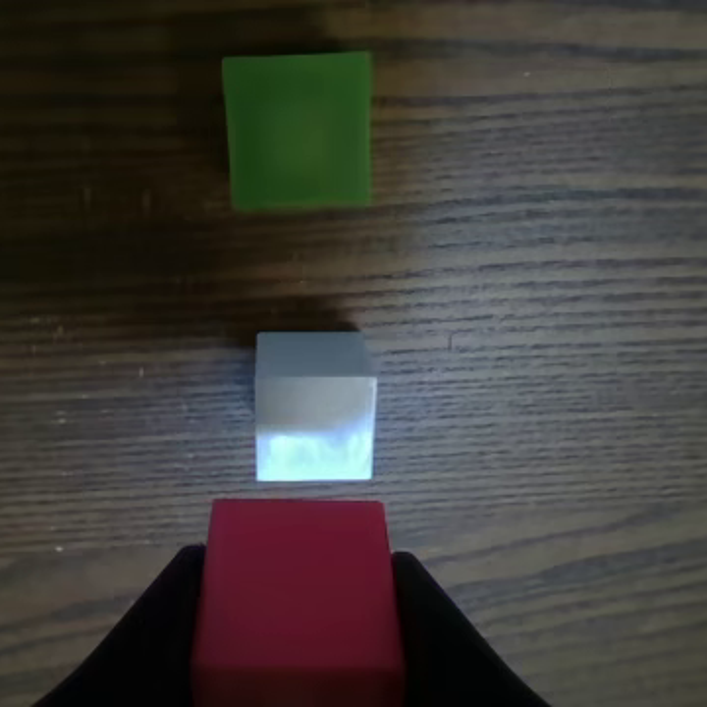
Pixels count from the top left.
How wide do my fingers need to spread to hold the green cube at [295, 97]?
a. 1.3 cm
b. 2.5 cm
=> b.
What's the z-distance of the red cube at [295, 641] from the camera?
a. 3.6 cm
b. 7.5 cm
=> b.
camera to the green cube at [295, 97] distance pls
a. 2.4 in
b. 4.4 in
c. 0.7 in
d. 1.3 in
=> b.
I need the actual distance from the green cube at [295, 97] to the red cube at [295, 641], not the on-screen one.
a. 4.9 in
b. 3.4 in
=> b.
